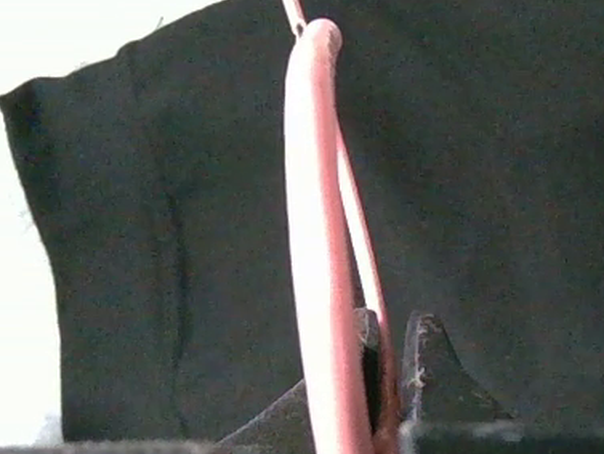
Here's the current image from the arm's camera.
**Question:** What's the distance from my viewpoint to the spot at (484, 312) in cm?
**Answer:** Looks like 21.8 cm.

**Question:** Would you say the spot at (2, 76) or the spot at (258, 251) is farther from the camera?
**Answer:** The spot at (2, 76) is the farther one.

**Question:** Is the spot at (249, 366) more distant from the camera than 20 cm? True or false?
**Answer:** true

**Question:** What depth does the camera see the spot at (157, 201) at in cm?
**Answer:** 29.4 cm.

